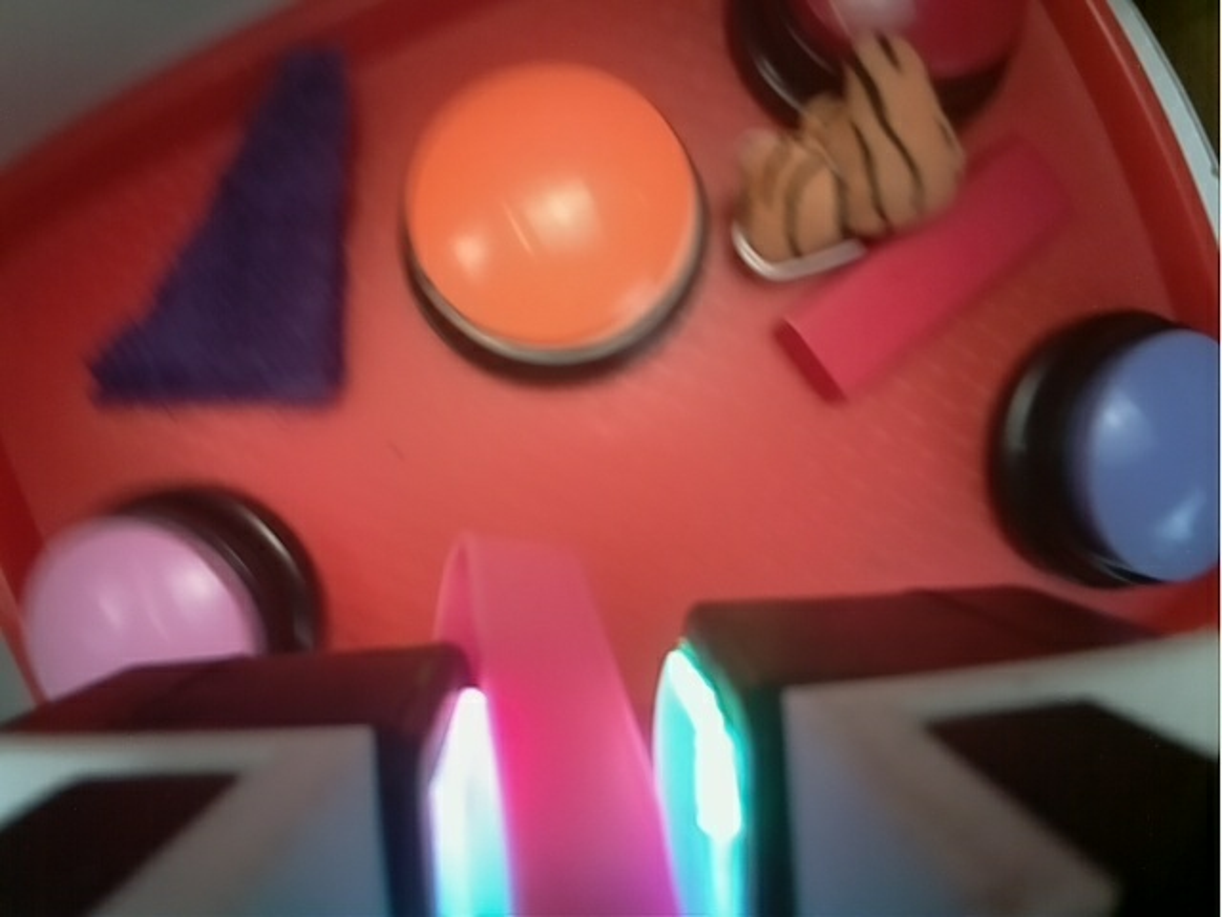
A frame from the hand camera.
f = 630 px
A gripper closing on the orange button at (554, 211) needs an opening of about 7.3 cm.
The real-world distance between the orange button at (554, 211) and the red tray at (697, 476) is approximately 8.7 cm.
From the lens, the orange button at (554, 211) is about 15.1 cm away.
